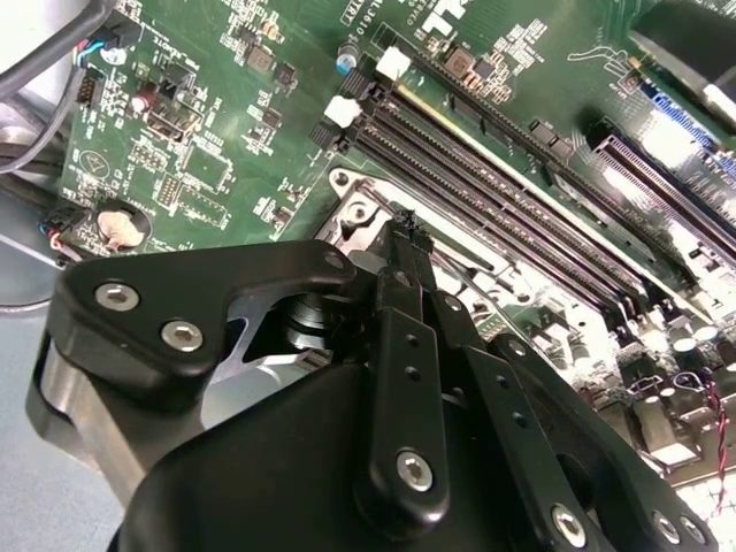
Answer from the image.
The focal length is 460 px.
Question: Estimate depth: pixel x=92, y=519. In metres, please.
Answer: 0.167

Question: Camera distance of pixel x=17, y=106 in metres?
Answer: 0.187

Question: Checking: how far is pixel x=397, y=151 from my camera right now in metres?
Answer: 0.162

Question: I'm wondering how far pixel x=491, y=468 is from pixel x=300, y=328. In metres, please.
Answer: 0.055

